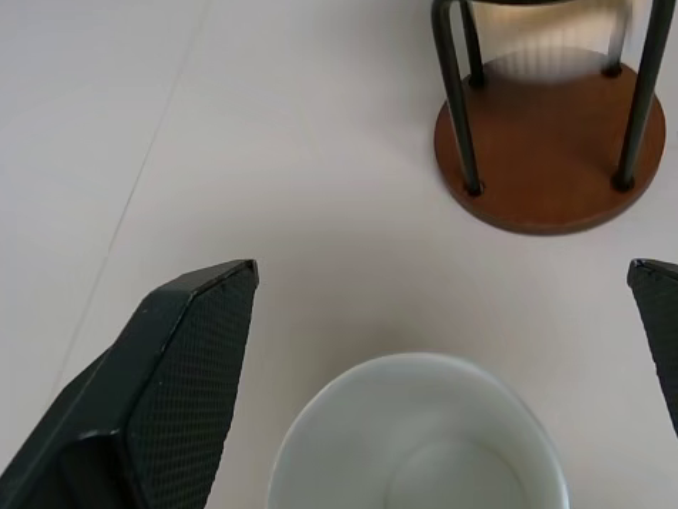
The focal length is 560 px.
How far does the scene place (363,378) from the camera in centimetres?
15.6

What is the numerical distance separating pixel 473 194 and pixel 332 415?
125 mm

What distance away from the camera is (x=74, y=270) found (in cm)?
31.3

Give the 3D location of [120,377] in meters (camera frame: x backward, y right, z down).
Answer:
(-0.066, -0.025, 0.014)

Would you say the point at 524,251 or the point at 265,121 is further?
the point at 265,121

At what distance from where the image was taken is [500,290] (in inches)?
9.22

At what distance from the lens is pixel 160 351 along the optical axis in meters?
0.069

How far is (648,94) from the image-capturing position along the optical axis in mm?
175

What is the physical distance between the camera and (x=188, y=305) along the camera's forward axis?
0.251ft

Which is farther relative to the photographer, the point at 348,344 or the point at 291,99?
the point at 291,99

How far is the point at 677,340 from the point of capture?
85mm

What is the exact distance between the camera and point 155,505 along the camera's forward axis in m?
0.067

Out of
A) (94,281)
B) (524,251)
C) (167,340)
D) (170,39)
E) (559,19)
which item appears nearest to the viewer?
(167,340)

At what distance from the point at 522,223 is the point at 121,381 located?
0.200 m

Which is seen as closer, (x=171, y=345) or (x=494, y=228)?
(x=171, y=345)

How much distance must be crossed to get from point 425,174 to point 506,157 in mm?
39

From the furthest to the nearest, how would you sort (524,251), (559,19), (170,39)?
(170,39), (524,251), (559,19)

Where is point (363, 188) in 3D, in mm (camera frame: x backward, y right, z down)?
(-276, 13, -32)

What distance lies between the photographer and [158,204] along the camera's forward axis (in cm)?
31.4

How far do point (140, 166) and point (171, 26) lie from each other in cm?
11.2

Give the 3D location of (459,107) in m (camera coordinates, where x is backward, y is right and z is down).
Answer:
(-0.200, 0.044, -0.053)

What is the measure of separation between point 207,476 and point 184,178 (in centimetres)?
25.5

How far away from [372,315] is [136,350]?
7.14 inches
